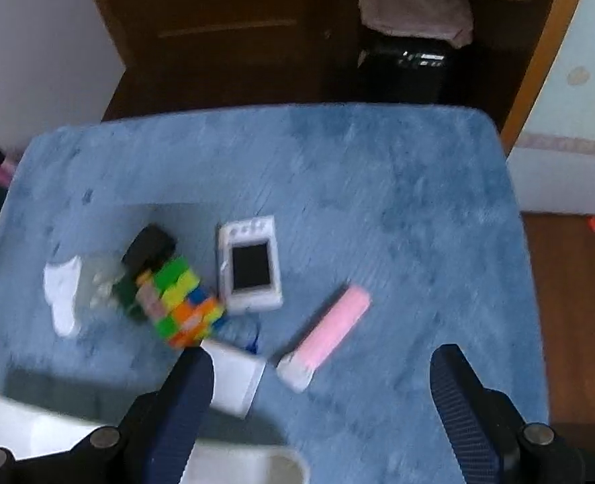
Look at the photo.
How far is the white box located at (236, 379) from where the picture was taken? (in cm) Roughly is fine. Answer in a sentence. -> From the lens, the white box located at (236, 379) is about 33 centimetres away.
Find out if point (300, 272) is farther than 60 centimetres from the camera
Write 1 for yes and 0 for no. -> 0
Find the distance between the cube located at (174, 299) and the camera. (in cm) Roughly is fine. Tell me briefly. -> The cube located at (174, 299) sits 34 centimetres from the camera.
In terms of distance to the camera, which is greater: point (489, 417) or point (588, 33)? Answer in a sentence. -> Of the pair point (489, 417) and point (588, 33), the one farther out is point (588, 33).
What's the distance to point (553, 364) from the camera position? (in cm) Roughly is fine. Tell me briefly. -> The camera is separated from point (553, 364) by 92 centimetres.
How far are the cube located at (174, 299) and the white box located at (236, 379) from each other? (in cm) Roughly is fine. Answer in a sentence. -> The estimated distance from the white box located at (236, 379) to the cube located at (174, 299) is 8 centimetres.
